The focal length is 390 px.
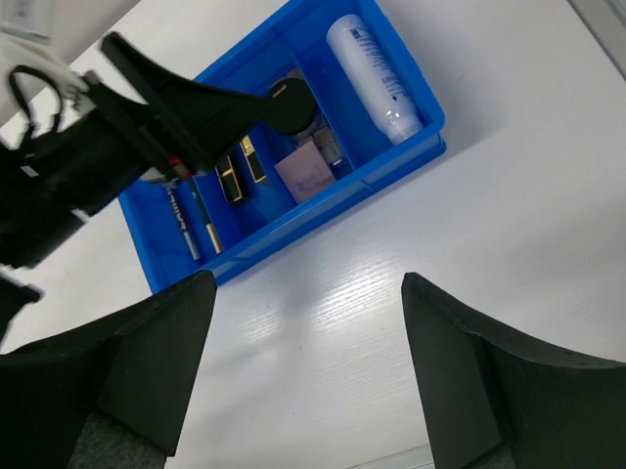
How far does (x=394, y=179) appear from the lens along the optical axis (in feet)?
1.31

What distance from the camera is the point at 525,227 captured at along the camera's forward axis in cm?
36.0

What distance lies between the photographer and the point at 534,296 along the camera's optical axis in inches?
13.92

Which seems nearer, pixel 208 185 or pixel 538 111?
pixel 538 111

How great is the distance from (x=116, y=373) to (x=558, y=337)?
14.72 inches

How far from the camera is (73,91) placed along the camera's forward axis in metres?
0.25

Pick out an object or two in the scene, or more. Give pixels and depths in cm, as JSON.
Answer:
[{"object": "tabletop", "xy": [391, 244], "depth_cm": 40.6}]

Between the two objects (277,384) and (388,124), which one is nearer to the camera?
(388,124)

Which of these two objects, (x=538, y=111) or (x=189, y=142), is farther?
(x=538, y=111)

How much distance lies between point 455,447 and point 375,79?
352 millimetres

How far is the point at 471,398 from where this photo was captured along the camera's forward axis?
0.270 feet

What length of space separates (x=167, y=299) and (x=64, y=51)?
0.69m

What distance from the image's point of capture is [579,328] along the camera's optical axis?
33.9 centimetres

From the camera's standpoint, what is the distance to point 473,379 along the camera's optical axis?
8.2 centimetres

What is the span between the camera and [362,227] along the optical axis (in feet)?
1.38

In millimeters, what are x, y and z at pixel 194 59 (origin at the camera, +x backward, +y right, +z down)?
(-525, -176, -238)

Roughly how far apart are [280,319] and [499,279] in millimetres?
240

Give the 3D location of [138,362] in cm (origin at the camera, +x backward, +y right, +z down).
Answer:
(-9.1, -4.4, 3.1)
